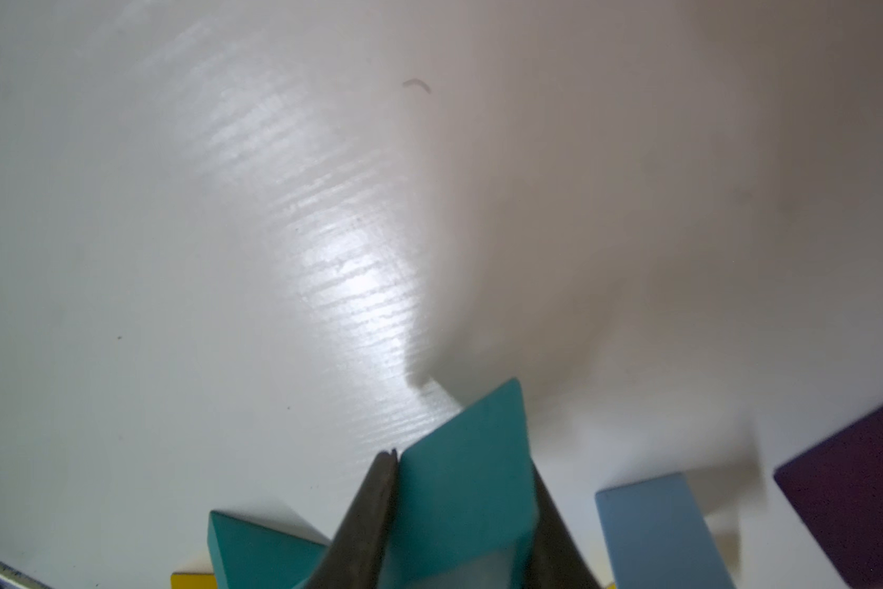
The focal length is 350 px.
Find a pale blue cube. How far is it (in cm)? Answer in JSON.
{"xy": [661, 531], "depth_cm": 10.3}
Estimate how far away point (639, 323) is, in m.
0.090
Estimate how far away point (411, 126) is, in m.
0.071
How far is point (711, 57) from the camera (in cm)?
6.3
